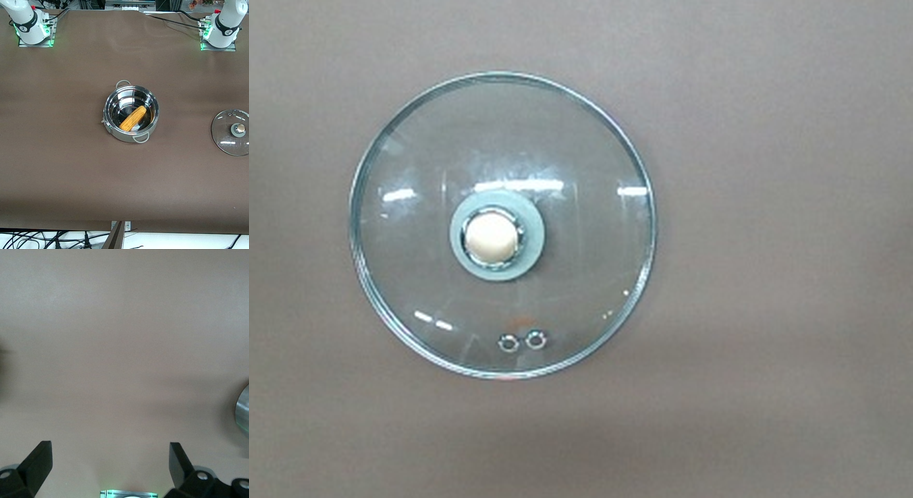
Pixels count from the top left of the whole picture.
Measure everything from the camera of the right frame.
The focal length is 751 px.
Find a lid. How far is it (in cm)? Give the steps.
Position in the image: (415, 223)
Opposite edges: (350, 226), (657, 226)
Size in the image = 657 - 350 = 307 px
Actual size ≈ 23.9 cm
Distance = focal length × actual size / size in the image = 751 × 23.9 / 307 = 58.5 cm
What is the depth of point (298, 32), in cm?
56.9
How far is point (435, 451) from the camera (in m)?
0.608
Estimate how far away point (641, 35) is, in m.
0.564
